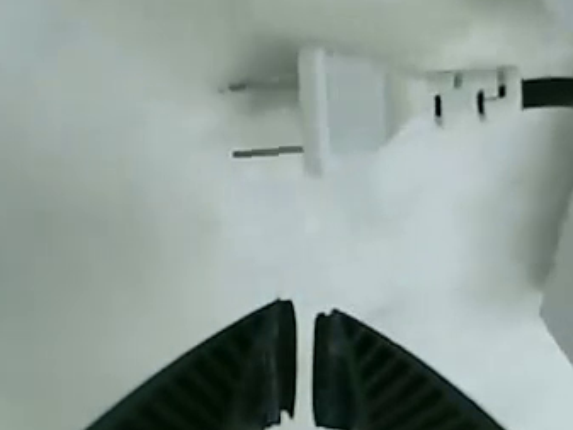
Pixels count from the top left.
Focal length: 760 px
The distance from the camera to the spot at pixel column 184, row 41 is 14.8 centimetres.
The spot at pixel column 493, row 24 has a depth from the camera of 14.1 centimetres.
The distance from the camera to the spot at pixel column 485, row 34 is 14.2 centimetres.
The real-world distance between the spot at pixel column 184, row 41 and the spot at pixel column 485, row 34 is approximately 5.7 centimetres.
From the lens, the spot at pixel column 128, row 45 is about 15.0 centimetres away.
The spot at pixel column 393, row 172 sits 15.6 centimetres from the camera.
The real-world distance between the spot at pixel column 213, row 12 and the spot at pixel column 493, row 24 is approximately 5.2 centimetres.
